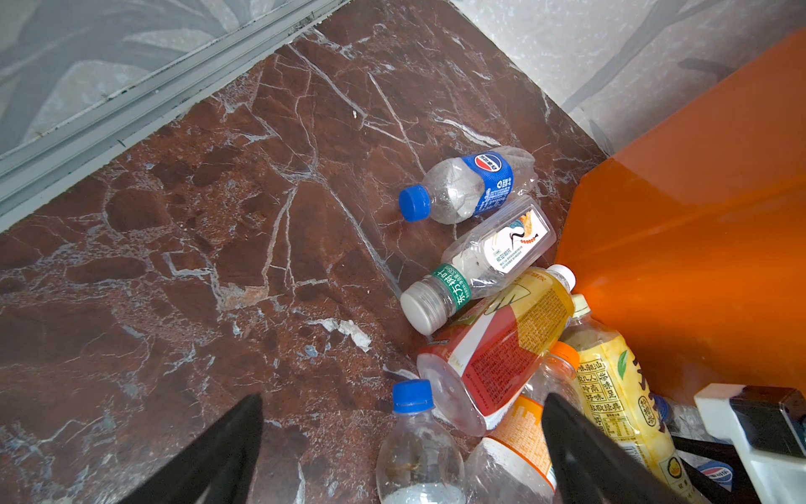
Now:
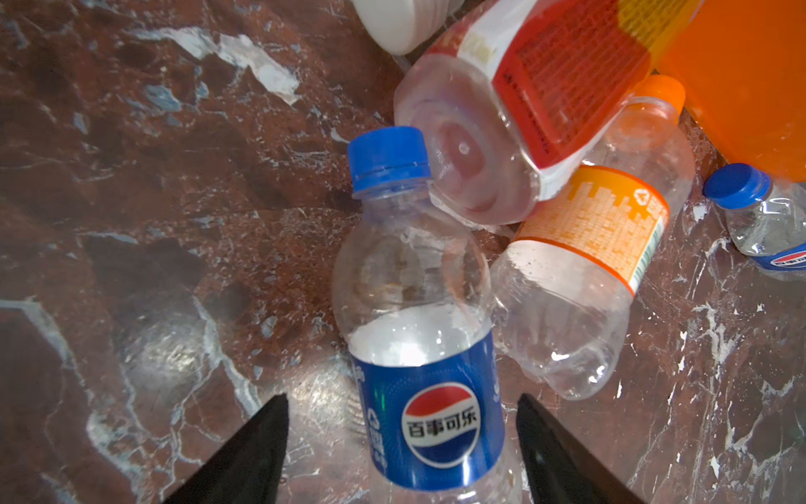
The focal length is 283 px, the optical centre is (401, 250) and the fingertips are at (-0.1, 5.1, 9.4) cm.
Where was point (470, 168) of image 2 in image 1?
[454, 398]
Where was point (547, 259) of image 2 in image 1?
[503, 452]
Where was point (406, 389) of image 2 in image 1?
out of view
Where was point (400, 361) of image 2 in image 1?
out of view
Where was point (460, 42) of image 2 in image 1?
[449, 357]
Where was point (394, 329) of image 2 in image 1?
[411, 499]
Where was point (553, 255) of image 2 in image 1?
[505, 451]
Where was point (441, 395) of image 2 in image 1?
out of view
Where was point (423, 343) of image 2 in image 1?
out of view
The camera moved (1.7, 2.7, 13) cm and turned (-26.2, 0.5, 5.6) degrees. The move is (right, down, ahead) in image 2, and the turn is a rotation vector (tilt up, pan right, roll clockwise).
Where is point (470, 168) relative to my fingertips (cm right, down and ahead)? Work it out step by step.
Same point in image 1: (454, 398)
Lens distortion: small, but non-square pixels can throw off triangulation
Depth ~ 10.2 cm
Right of the camera ~ 2.5 cm
Down from the camera ~ -2.8 cm
Offset = (right, down, depth) - fingertips = (2.5, -2.8, 10.2) - (-0.1, 5.1, 9.4) = (2.6, -7.9, 0.8) cm
Between the fingers? no
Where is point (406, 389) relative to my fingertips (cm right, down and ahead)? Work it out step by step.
Same point in image 1: out of view, so can't triangulate
Depth ~ 8.9 cm
Right of the camera ~ 0.2 cm
Down from the camera ~ 4.1 cm
Offset = (right, down, depth) - fingertips = (0.2, 4.1, 8.9) - (-0.1, 5.1, 9.4) = (0.3, -1.0, -0.5) cm
Between the fingers? maybe
